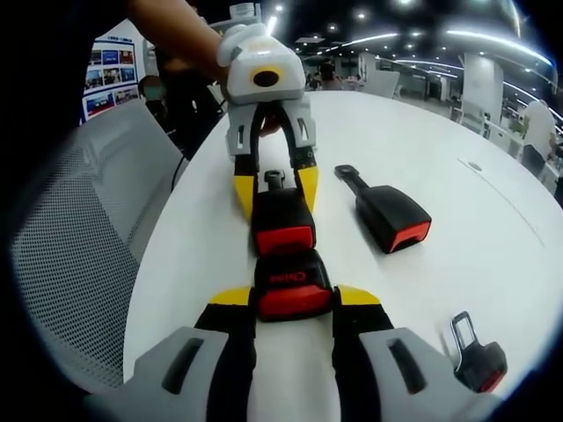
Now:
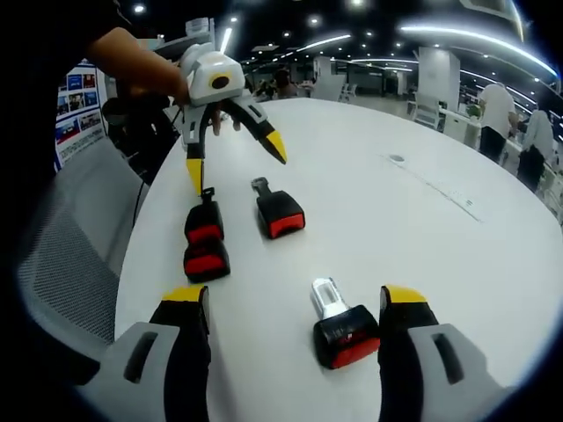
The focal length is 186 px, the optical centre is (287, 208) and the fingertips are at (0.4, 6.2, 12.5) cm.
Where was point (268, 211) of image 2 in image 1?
[389, 213]
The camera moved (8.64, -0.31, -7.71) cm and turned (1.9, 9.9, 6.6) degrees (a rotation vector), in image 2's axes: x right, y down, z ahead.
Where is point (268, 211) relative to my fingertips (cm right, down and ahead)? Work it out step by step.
In image 1: (389, 213)
Lens distortion: too large to triangulate
Estimated depth ≈ 23.6 cm
Right of the camera = (x − centre x) × depth / focal length = (268 − 287) × 23.6 / 186 = -2.4 cm
Down from the camera = (y − centre y) × depth / focal length = (211 − 208) × 23.6 / 186 = 0.4 cm
Offset = (right, down, depth) − fingertips = (-2.4, 0.4, 23.6) − (0.4, 6.2, 12.5) = (-2.8, -5.8, 11.1) cm
Is that point where the fingertips would close? no
